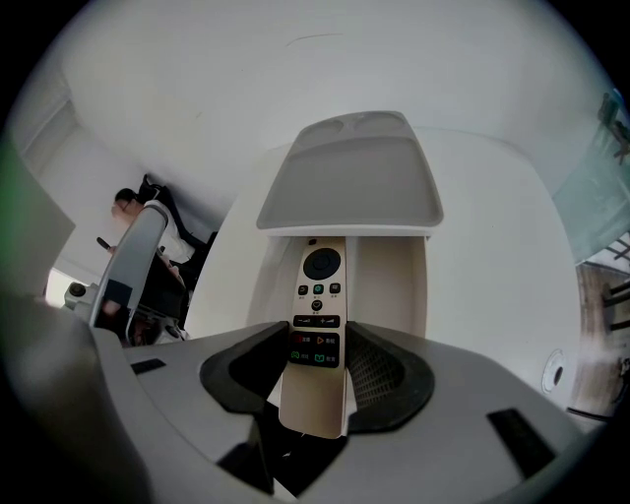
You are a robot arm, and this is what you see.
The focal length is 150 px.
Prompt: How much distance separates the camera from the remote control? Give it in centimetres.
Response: 10.4

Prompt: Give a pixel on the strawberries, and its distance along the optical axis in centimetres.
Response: Can't see any strawberries

